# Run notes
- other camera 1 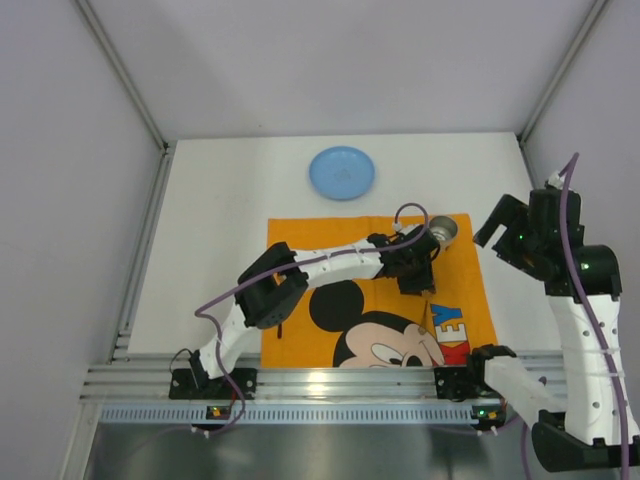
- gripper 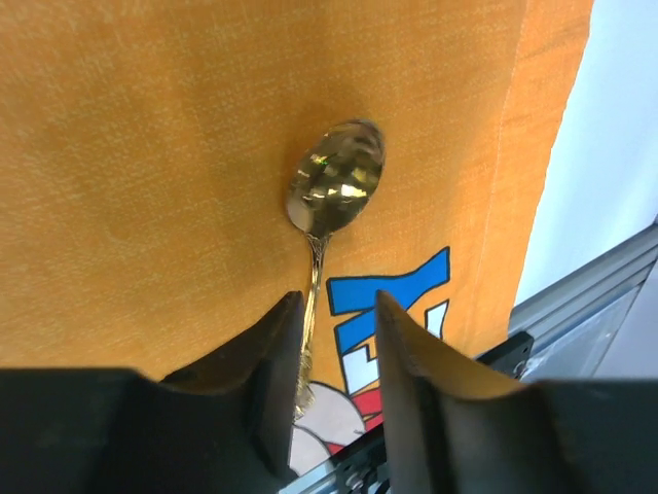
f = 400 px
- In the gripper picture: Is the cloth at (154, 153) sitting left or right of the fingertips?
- Looks like left.
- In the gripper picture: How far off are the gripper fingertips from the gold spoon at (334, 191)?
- I'd put it at 4.0 cm.
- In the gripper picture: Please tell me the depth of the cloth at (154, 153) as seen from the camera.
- About 11.3 cm from the camera.
